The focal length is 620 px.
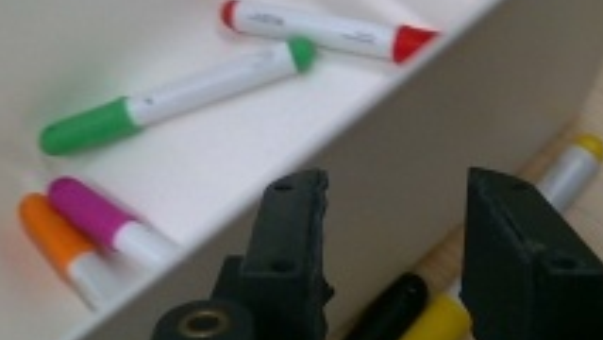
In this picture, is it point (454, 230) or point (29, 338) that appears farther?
point (454, 230)

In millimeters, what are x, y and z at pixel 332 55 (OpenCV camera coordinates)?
(15, -53, 286)

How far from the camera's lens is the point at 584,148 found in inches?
9.35

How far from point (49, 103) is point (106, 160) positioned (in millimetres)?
36

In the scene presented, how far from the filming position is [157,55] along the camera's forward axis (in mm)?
300

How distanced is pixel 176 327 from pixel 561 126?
0.208 m

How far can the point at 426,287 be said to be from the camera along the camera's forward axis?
9.14 inches

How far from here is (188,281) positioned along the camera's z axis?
0.098m

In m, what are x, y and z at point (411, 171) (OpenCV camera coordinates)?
(0.029, 0.000, 0.157)

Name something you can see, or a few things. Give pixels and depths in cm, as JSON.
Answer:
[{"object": "black-capped marker", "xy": [380, 330], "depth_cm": 22.6}, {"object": "green-capped marker", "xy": [174, 97], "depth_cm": 28.4}, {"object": "orange-capped marker", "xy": [60, 247], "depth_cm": 26.1}, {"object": "red-capped marker", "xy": [324, 29], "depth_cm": 27.8}, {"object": "pink-capped marker", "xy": [103, 222], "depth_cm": 25.8}]

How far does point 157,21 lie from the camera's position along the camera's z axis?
0.967ft

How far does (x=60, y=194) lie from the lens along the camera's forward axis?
10.66 inches

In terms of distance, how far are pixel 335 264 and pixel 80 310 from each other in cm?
13.6

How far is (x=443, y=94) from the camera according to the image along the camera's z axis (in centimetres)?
13.3

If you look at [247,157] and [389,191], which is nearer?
[389,191]

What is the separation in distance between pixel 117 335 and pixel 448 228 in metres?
0.153

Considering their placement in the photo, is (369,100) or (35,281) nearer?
(369,100)

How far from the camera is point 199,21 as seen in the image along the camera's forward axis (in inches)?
11.92
